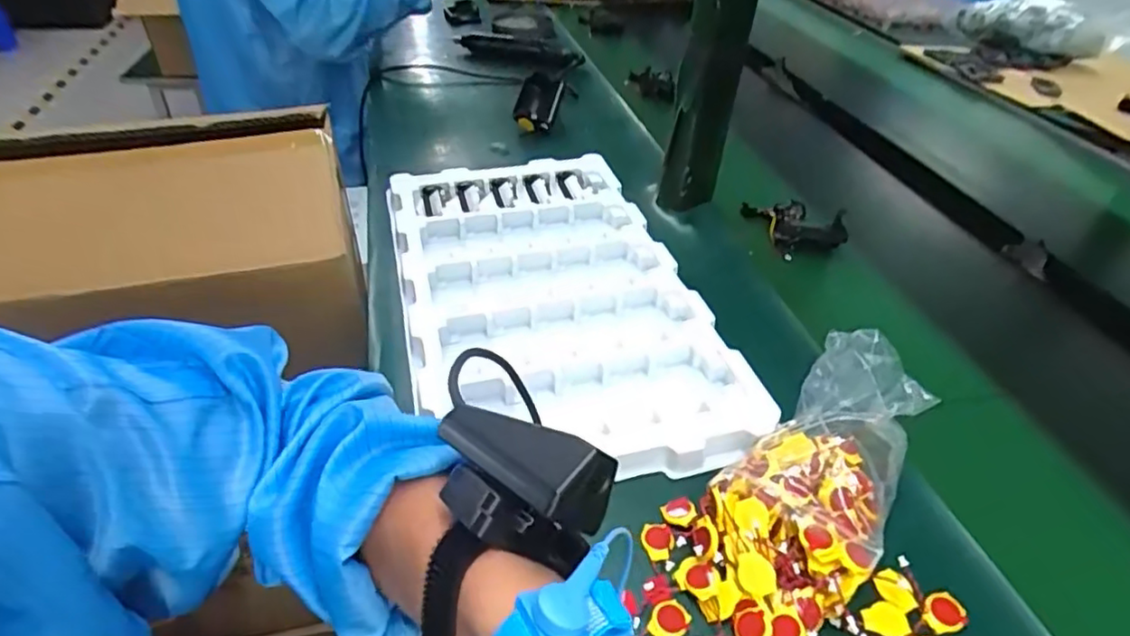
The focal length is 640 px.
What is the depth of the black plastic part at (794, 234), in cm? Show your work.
Edge pixels: (741, 215), (845, 209)
Physical size: about 10.9 cm
Apparent size = sqrt((845 - 741)^2 + (215 - 209)^2) = 104 px
Depth = focal length * physical size / apparent size = 640 * 10.9 / 104 = 67.1 cm
